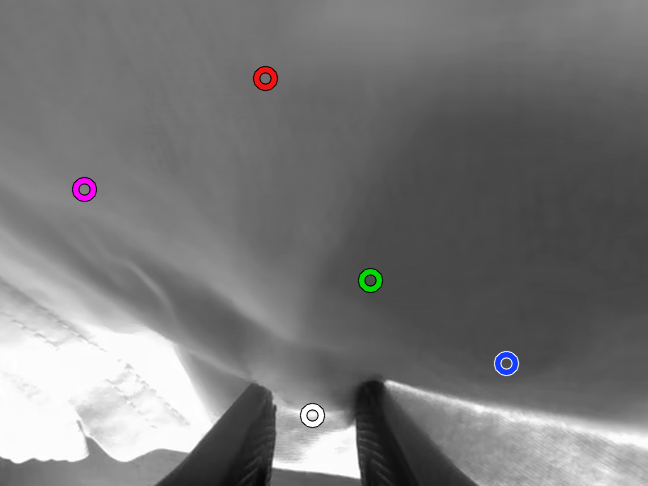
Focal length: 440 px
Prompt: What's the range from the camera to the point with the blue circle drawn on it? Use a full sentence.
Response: The point with the blue circle drawn on it is at a depth of 10 cm.

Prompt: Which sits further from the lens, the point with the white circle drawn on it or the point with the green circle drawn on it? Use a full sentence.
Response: Comparing how far the point with the green circle drawn on it and the point with the white circle drawn on it are from the camera, the farther is the point with the white circle drawn on it.

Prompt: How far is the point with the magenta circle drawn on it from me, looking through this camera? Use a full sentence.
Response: The point with the magenta circle drawn on it lies at roughly 10 cm from the camera.

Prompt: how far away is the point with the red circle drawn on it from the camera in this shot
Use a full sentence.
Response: Along the camera's viewing axis, the point with the red circle drawn on it is 8 cm out.

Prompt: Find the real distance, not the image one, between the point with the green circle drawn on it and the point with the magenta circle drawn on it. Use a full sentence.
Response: Between the point with the green circle drawn on it and the point with the magenta circle drawn on it, the distance is 7 cm.

